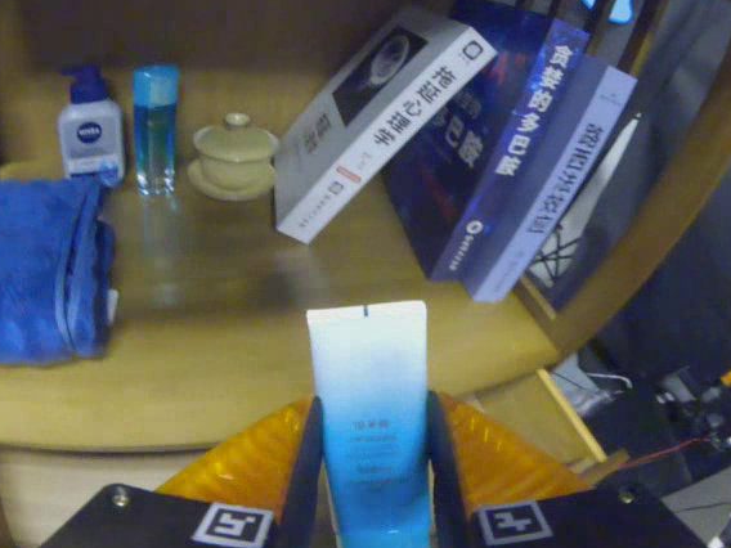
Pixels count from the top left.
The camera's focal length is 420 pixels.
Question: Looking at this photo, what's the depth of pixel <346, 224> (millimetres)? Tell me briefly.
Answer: Pixel <346, 224> appears at a camera distance of 414 millimetres.

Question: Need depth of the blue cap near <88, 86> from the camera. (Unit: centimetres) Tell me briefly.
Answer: The distance from the camera to the blue cap near <88, 86> is 27.0 centimetres.

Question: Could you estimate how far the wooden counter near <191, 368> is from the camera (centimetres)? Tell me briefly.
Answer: The wooden counter near <191, 368> has a depth from the camera of 25.3 centimetres.

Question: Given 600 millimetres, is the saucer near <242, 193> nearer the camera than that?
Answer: Yep.

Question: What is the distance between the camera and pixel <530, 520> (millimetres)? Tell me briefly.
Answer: Seen from the camera, pixel <530, 520> lies at a depth of 64 millimetres.

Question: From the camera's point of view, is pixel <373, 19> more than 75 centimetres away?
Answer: Nope.

